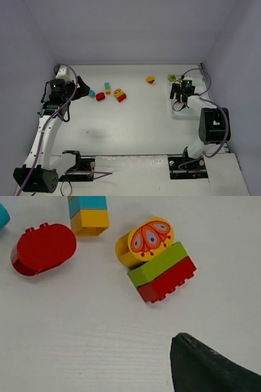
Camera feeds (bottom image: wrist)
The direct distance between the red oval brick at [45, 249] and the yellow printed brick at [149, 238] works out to 12.0 cm.
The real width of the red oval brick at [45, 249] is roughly 4.3 cm.
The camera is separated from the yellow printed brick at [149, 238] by 42.3 cm.
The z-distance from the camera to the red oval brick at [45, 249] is 37.6 cm.
